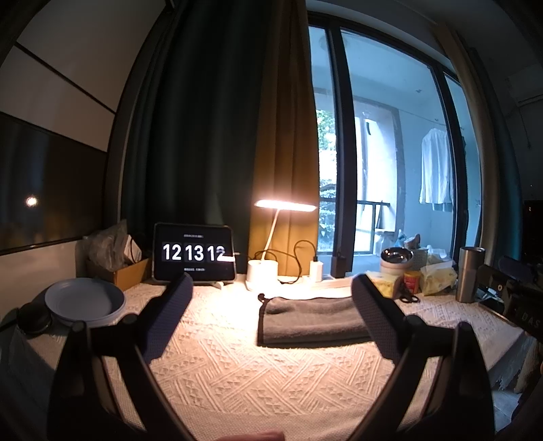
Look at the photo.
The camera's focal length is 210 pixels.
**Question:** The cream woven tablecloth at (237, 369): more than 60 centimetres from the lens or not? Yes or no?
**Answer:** no

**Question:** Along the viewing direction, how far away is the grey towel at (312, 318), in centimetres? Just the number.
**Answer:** 40.0

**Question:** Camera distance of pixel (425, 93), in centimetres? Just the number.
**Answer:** 167.1

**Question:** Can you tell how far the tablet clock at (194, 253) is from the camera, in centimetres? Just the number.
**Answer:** 58.8

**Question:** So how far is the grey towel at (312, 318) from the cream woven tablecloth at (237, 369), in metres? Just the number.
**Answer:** 0.211

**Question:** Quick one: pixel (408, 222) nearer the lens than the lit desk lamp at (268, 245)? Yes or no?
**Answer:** no

